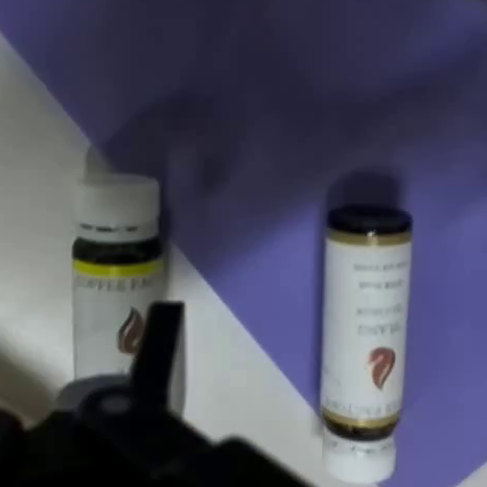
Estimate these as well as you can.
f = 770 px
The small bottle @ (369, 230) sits 8.3 inches from the camera.
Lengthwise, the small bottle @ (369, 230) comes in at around 3.2 inches.
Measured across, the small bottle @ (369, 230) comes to 0.9 inches.
